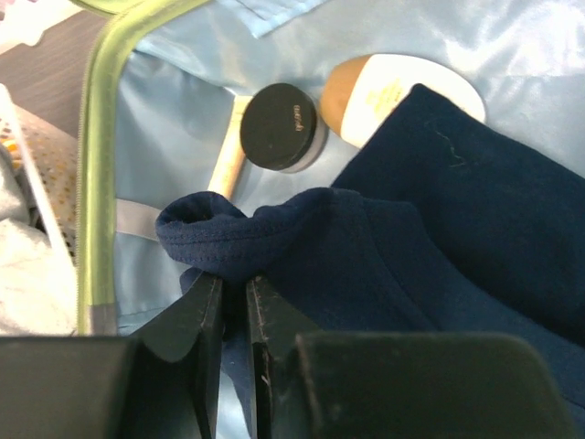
Query: To tow the navy garment at pixel (513, 265) toward the nearer side edge of the picture, do you pull it right? Format: JSON
Result: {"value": "yes"}
Query: For an arm entering from the left edge of the camera's view, which of the black round compact or the bottle at pixel (370, 81) is first in line? Format: JSON
Result: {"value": "the black round compact"}
Query: If a cloth were dragged sideways across the view toward the left, which would be the final one it met, the black round compact or the bottle at pixel (370, 81)? Format: JSON
Result: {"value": "the black round compact"}
